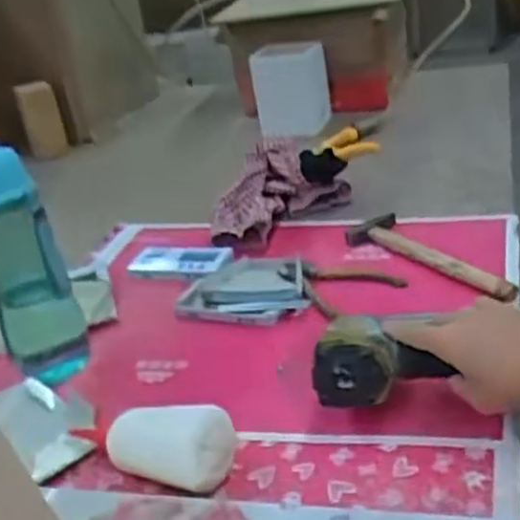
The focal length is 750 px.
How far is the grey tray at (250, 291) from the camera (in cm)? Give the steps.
Endpoints: (175, 303), (310, 301)
Real size ≈ 15.5 cm
Size in pixels = √((310 - 175)² + (303 - 301)²) = 135 px
Distance from the camera = focal length · real size / size in pixels = 750 · 15.5 / 135 = 86.1 cm
